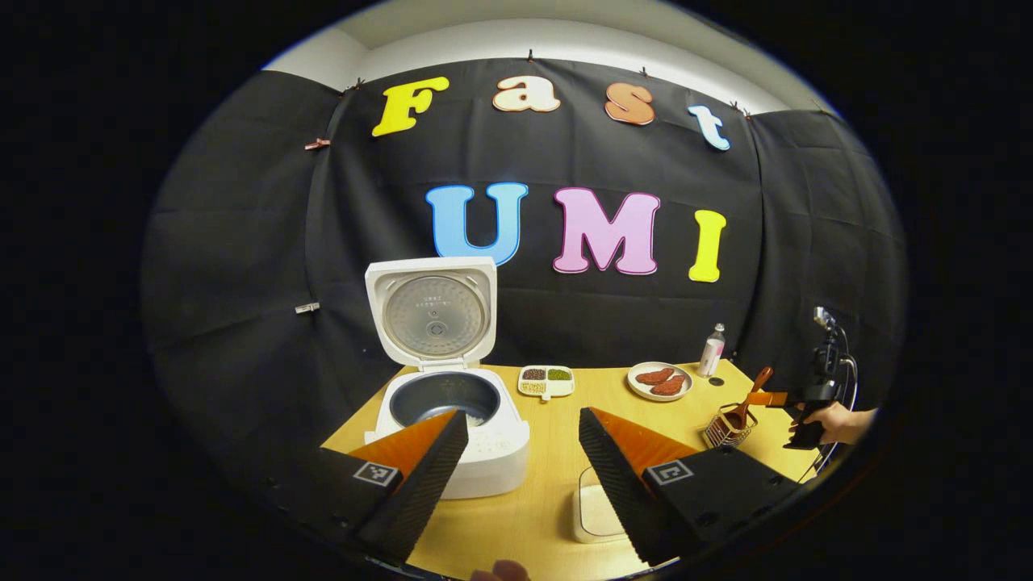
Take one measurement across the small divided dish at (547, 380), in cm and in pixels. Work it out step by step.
Real span: about 16.2 cm
Edges: (517, 383), (575, 383)
Span in pixels = 575 - 517 = 58 px
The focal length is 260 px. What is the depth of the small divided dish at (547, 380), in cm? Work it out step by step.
Depth = focal length * real span / span in pixels = 260 * 16.2 / 58 = 72.6 cm
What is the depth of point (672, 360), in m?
0.82
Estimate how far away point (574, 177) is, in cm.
71.7
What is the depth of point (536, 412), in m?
0.56
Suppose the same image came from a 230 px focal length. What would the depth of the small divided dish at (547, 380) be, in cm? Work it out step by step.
Depth = focal length * real span / span in pixels = 230 * 16.2 / 58 = 64.2 cm
